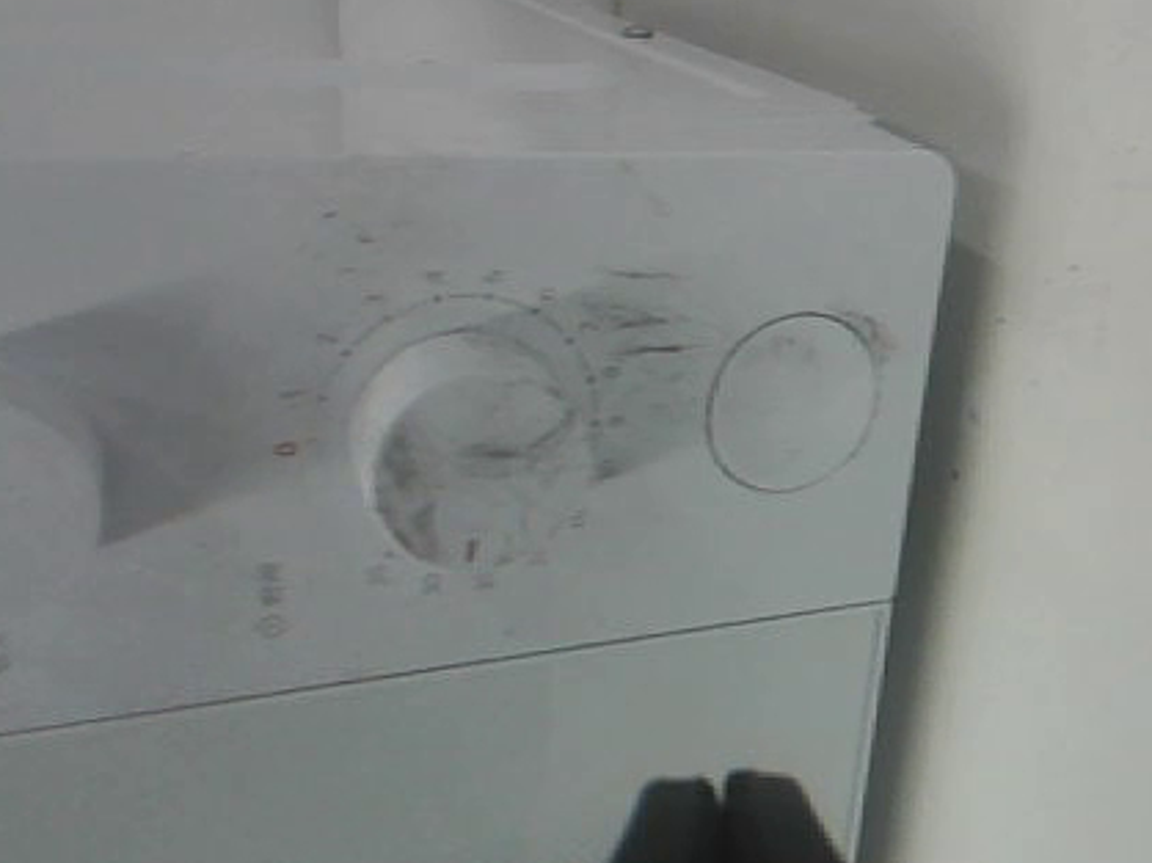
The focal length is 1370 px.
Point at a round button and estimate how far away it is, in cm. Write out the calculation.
Location: (797, 392)
Opposite edges: (793, 318), (793, 489)
Size in pixels = 489 - 318 = 171 px
Actual size: about 3.4 cm
Depth = focal length * actual size / size in pixels = 1370 * 3.4 / 171 = 27.2 cm
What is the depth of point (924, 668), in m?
0.32
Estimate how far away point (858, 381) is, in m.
0.26
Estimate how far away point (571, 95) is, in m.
0.27
